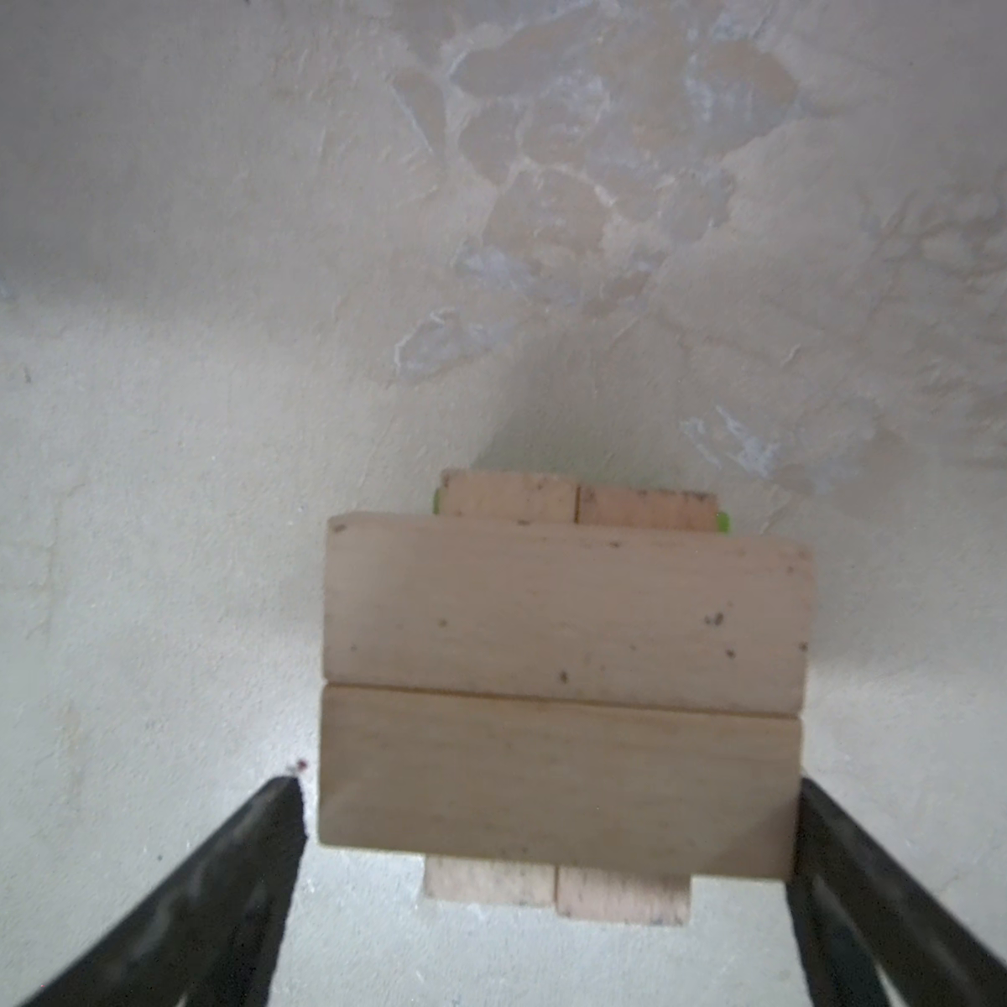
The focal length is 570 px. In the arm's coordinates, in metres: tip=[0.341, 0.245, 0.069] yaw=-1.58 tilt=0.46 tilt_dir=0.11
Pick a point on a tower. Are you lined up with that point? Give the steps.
Tower: pixel (563, 680)
Going straight down, the gripper lands at: (534, 820)
Offset right in the image ~ 0.005 m
Offset up in the image ~ 0.023 m
Image right, in the arm's axes = (cos(yaw), sin(yaw)) = (cos(-1.58), sin(-1.58)) = (-0.009, -1.000)
Image up, in the arm's axes = (-sin(yaw), cos(yaw)) = (1.000, -0.009)
Move = offset right * image right + offset up * image up = 0.005 * (-0.009, -1.000) + 0.023 * (1.000, -0.009) = (0.023, -0.005) m
Target = tip + move = (0.341, 0.245) + (0.023, -0.005) = (0.364, 0.240) m
Distance to move = sqrt(0.023**2 + (-0.005)**2) = 0.024 m
Lined up (within 0.02 m)? 0.024 >= 0.02, so no
